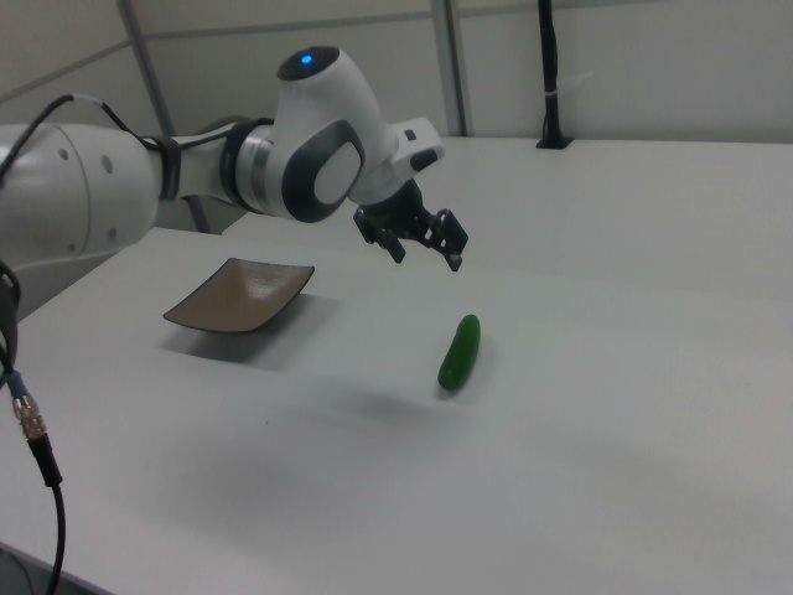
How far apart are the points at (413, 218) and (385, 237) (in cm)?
6.7
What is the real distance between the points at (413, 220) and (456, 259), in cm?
8.7
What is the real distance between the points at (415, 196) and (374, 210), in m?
0.054
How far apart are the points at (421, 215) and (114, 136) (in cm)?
41.5
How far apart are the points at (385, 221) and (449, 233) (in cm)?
8.0
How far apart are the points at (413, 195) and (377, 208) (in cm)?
4.8
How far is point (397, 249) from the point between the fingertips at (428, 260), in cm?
4.7
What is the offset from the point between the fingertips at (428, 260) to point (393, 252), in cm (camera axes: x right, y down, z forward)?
-4.7, -1.2, 0.5
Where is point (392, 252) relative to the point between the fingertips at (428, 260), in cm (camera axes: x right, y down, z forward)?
-4.9, -1.2, 0.2
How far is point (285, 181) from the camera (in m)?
0.751
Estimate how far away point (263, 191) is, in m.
0.773
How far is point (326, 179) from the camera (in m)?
0.765
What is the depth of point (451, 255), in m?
0.974
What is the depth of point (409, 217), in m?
0.916
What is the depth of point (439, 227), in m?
0.916
